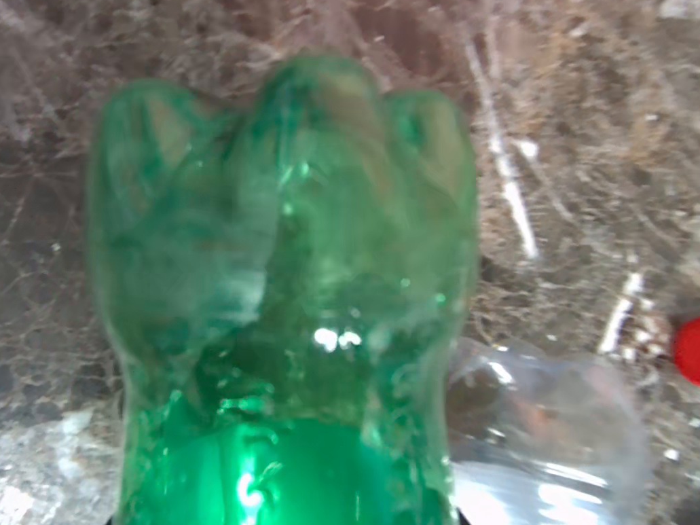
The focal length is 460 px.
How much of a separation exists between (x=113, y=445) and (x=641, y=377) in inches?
8.81

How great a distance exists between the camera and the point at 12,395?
0.12m

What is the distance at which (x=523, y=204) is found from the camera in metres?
0.20

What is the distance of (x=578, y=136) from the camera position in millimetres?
212

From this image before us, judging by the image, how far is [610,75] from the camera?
21.9 centimetres

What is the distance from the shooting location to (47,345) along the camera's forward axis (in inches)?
4.94

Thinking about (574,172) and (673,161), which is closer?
(574,172)

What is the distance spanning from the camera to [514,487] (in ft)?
0.43

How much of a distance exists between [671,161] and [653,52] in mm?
47

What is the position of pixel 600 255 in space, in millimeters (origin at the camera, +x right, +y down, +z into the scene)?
(106, -3, 218)

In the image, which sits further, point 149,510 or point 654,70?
point 654,70

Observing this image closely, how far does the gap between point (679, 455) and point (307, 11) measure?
0.813ft

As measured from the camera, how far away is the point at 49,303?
0.412 ft

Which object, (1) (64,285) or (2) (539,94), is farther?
(2) (539,94)

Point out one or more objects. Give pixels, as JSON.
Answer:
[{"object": "green bottle", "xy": [281, 296]}]

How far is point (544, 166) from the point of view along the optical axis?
0.670 feet

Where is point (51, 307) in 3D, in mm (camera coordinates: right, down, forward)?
(-90, 13, 126)

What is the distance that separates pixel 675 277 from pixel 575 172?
0.07 meters
